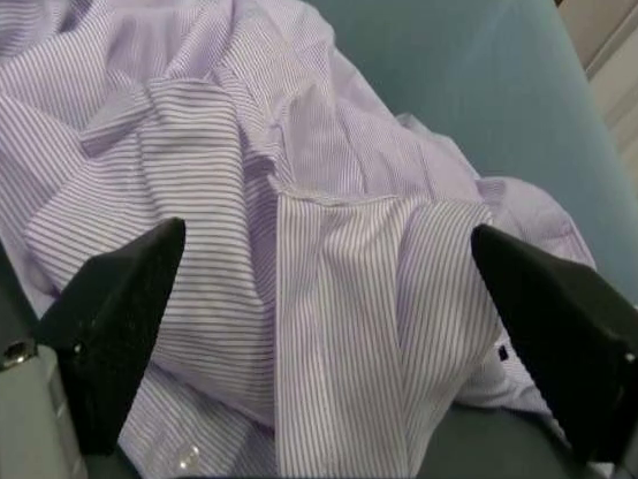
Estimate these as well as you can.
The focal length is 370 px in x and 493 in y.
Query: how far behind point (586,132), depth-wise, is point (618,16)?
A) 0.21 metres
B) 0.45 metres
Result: B
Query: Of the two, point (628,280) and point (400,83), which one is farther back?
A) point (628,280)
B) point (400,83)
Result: B
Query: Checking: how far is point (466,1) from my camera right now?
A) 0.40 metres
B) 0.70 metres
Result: B
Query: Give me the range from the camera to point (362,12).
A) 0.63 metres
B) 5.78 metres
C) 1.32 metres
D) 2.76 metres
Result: A
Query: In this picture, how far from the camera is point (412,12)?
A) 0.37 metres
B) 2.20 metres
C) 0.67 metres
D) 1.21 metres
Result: C
